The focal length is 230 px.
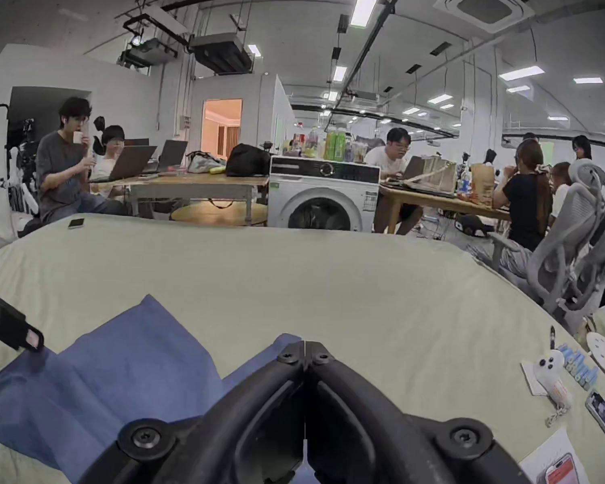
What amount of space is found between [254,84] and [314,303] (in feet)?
20.756

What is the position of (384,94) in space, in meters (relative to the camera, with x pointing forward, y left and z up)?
(7.184, -3.097, 5.578)

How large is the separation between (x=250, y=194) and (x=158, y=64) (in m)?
6.096

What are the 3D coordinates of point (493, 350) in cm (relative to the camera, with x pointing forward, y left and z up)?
(30.0, -36.0, -20.4)

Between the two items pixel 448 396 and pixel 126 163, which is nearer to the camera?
pixel 448 396

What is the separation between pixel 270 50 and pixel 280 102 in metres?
2.354

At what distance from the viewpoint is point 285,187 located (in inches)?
45.88

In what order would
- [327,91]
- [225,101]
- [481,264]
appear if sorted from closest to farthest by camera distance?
[481,264] < [225,101] < [327,91]

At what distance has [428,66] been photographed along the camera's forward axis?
18.176 feet

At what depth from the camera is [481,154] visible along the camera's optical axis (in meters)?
4.545

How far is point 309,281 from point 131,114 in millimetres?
5989

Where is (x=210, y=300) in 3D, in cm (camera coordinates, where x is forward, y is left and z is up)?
(41.9, 18.0, -11.4)

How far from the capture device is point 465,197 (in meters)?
1.210

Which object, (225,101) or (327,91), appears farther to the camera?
(327,91)

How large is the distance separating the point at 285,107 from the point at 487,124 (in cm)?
599.7

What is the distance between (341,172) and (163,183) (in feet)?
2.881

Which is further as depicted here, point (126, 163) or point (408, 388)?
point (126, 163)

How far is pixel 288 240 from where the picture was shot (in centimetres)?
78.7

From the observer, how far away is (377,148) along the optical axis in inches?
70.20

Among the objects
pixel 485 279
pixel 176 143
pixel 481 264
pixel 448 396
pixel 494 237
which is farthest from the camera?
pixel 176 143

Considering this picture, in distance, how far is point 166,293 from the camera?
41.6 cm

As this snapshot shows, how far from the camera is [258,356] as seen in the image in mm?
292

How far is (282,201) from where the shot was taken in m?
1.197
